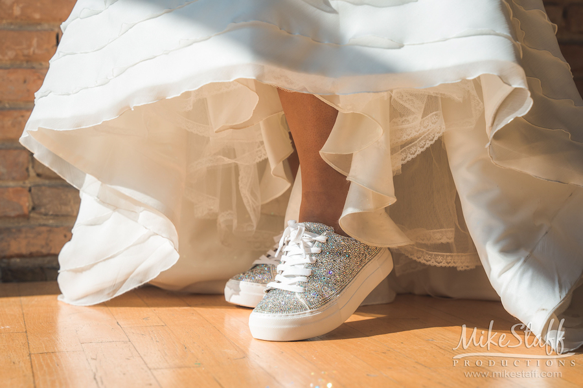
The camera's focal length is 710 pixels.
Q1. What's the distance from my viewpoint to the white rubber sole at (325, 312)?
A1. About 101.5 cm.

